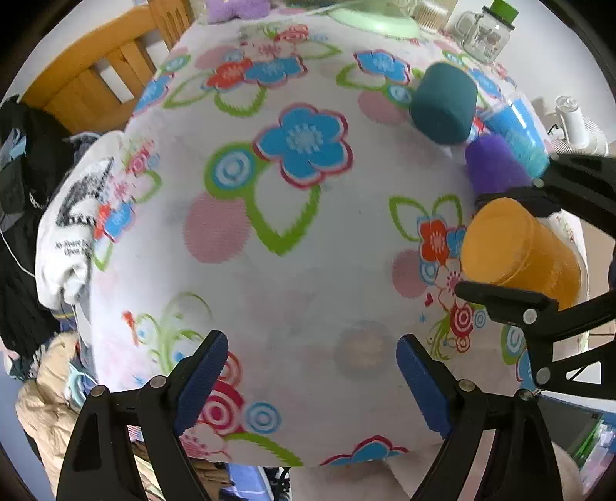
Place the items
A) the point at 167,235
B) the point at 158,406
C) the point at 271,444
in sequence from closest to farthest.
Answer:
1. the point at 158,406
2. the point at 271,444
3. the point at 167,235

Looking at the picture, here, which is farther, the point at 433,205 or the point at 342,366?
the point at 433,205

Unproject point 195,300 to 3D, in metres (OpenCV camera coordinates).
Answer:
(-0.087, 0.025, 0.164)

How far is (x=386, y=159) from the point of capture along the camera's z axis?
0.188 metres

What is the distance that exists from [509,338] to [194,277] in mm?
297

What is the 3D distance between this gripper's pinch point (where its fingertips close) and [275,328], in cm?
4.2

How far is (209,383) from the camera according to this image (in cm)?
8.6

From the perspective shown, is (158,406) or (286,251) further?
(286,251)

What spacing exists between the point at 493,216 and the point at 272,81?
0.813 feet

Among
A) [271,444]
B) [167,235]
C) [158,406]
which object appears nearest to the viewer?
[158,406]

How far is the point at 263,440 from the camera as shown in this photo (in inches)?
5.91

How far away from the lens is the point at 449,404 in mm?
62

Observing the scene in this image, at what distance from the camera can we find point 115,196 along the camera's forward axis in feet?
0.569

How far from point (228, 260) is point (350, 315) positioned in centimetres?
9.8

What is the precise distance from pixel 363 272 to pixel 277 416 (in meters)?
0.127

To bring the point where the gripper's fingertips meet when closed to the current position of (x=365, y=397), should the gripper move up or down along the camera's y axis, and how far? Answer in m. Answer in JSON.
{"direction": "down", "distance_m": 0.064}

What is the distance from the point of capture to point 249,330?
0.536ft

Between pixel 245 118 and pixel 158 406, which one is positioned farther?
pixel 245 118

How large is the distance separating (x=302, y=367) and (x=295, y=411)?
0.036 m

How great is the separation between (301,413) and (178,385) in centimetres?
11.8

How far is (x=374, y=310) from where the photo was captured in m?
0.169

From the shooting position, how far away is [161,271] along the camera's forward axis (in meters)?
0.166

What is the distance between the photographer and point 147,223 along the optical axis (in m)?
0.171

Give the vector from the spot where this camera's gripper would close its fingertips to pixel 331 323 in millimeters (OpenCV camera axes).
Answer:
(16, 5, 36)

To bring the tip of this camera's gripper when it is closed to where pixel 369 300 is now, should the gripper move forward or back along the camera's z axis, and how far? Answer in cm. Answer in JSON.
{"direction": "forward", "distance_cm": 3.9}

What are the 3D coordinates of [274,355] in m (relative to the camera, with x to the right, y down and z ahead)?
(-0.026, 0.062, 0.161)

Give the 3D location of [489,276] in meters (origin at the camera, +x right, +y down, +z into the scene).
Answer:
(0.091, 0.004, 0.094)
